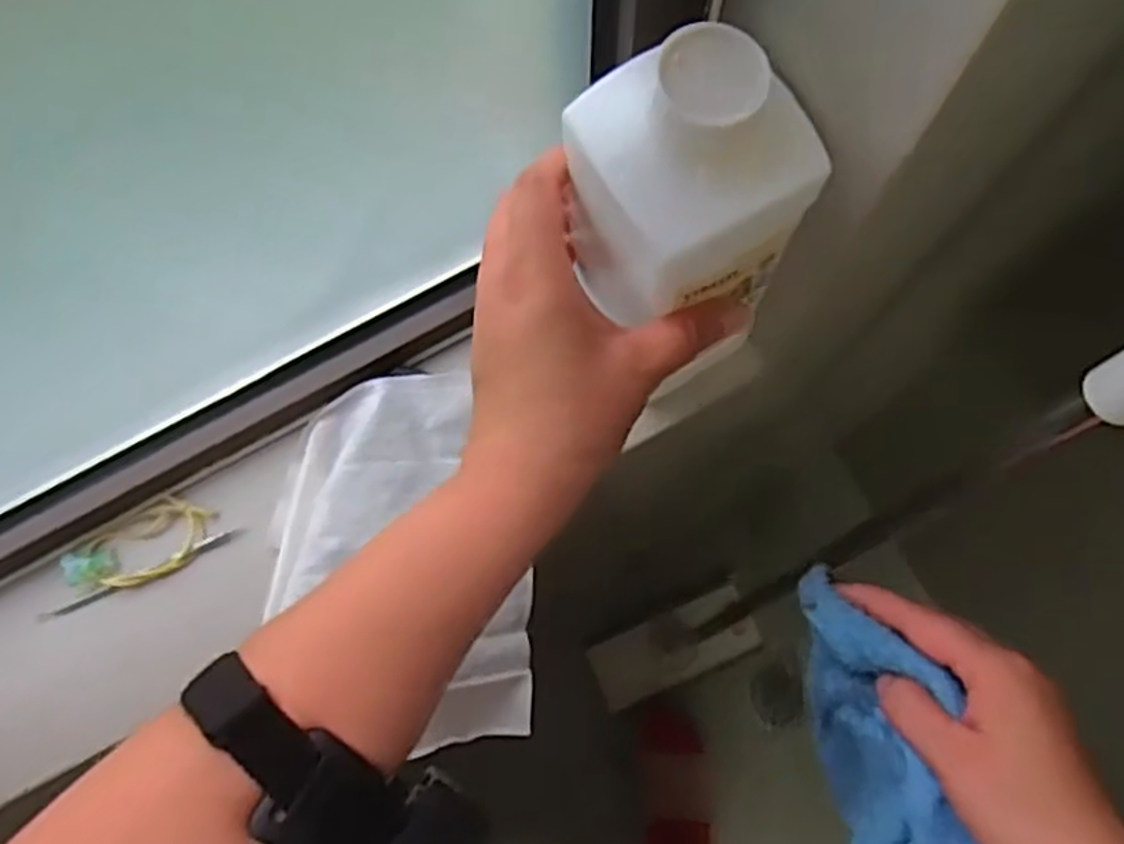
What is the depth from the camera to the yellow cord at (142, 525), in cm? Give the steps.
Edges: (72, 588), (212, 511)
True size across the line of sight ≈ 8.5 cm
Apparent size = √((212 - 72)² + (588 - 511)²) = 160 px
Focal length ≈ 900 px
Distance from the camera = focal length · true size / apparent size = 900 · 8.5 / 160 = 47.8 cm
